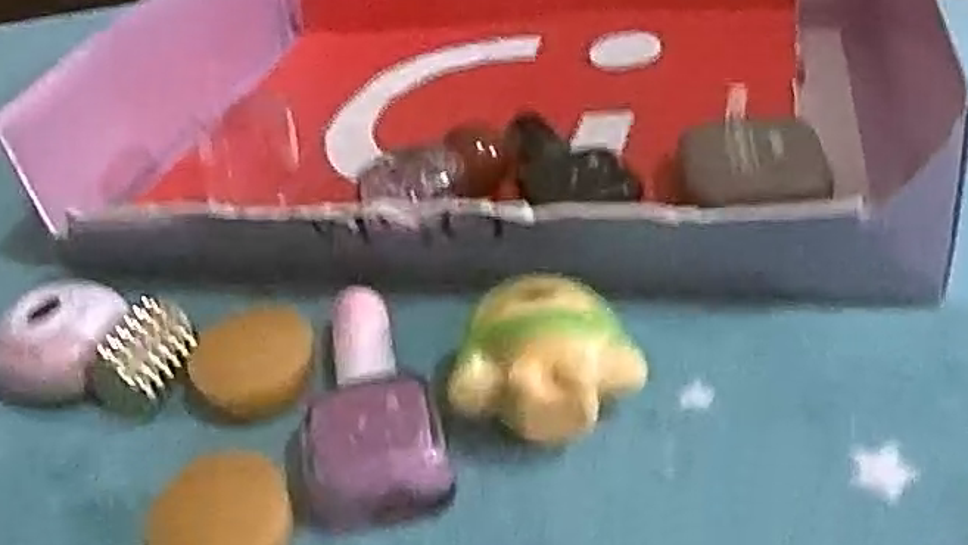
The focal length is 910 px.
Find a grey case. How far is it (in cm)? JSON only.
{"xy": [750, 159], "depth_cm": 28.1}
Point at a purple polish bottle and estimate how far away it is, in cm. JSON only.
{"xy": [372, 439], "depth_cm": 21.0}
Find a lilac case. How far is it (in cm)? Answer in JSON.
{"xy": [53, 339], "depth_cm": 24.8}
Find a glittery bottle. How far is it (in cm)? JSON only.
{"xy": [411, 176], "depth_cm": 28.4}
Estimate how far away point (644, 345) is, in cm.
25.1
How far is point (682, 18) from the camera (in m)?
0.407
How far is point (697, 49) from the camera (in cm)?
38.7
